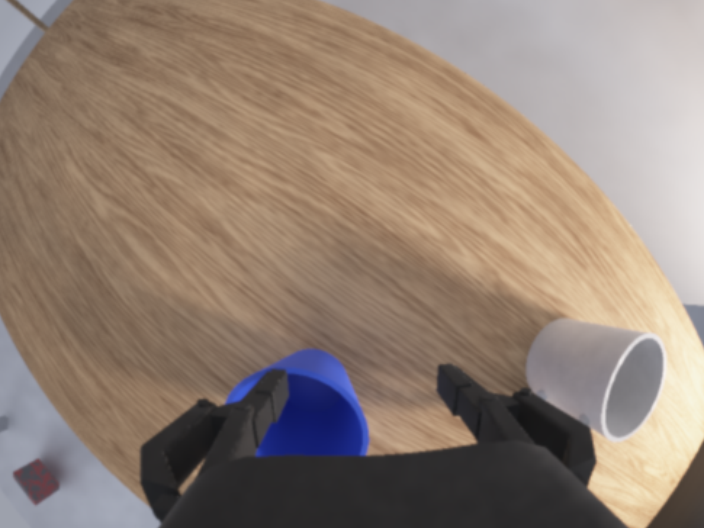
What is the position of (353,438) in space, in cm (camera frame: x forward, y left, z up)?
(15.2, -0.1, -9.8)

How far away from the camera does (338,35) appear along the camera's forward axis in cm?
23.1

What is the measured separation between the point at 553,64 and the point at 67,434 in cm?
259.1

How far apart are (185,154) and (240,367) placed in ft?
0.611

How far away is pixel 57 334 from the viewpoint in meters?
0.217

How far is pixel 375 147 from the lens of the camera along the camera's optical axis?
0.226 meters

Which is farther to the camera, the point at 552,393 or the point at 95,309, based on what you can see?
the point at 95,309

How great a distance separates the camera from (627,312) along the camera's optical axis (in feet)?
0.726

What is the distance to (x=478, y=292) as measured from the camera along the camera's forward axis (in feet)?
0.727

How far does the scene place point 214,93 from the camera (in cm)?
22.8

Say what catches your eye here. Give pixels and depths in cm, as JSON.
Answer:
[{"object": "mug", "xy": [588, 372], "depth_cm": 14.4}, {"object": "cup", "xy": [312, 409], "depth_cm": 21.3}]

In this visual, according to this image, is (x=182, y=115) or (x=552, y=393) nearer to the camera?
(x=552, y=393)

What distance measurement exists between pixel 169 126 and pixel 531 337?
0.372m

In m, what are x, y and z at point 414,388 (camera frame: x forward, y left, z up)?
(0.218, -0.048, -0.096)

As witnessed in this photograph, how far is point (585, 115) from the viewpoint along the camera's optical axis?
1.141ft

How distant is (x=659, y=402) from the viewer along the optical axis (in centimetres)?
21.7

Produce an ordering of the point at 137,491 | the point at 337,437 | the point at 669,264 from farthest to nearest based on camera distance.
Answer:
the point at 669,264 > the point at 137,491 > the point at 337,437

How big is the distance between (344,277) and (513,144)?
0.611 ft
